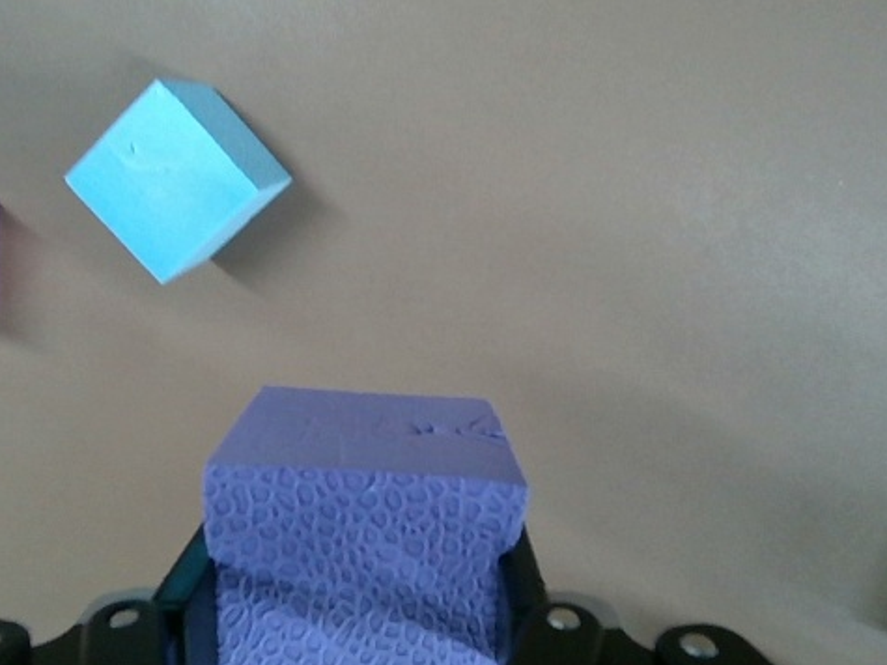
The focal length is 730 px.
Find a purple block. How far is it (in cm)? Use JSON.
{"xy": [366, 512], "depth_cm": 13.7}
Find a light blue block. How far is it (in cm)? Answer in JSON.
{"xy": [180, 174], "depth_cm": 29.5}
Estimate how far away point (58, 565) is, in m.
0.421
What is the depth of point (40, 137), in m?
0.357
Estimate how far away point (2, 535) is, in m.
0.419
